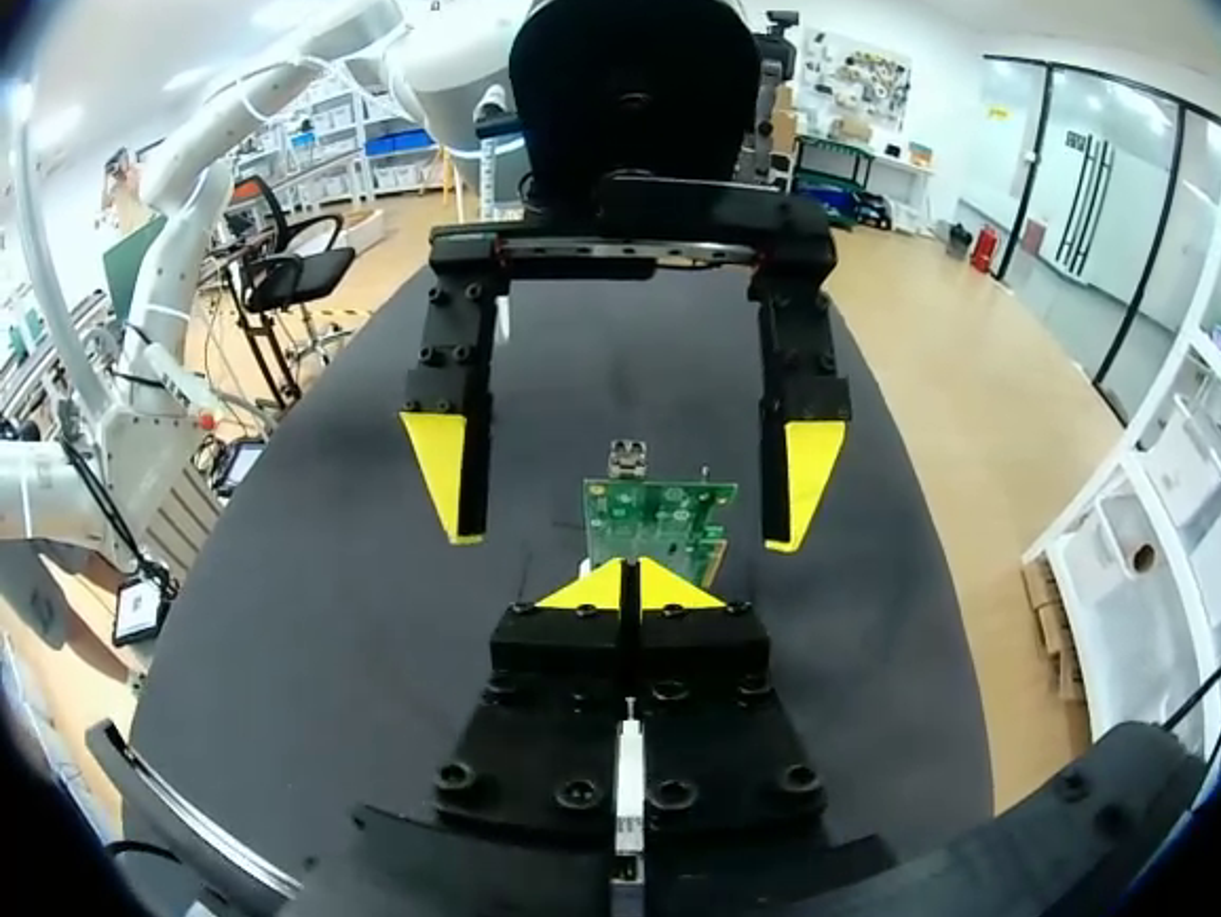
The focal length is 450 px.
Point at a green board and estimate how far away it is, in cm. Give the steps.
Pixel: (660, 520)
Edge pixels: (586, 524), (723, 536)
Size in the image = √((723 - 586)² + (536 - 524)²) = 138 px
Actual size ≈ 6.5 cm
Depth = focal length × actual size / size in the image = 450 × 6.5 / 138 = 21.2 cm
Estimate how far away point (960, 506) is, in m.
1.270
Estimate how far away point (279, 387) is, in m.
1.383
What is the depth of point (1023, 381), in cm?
186.8
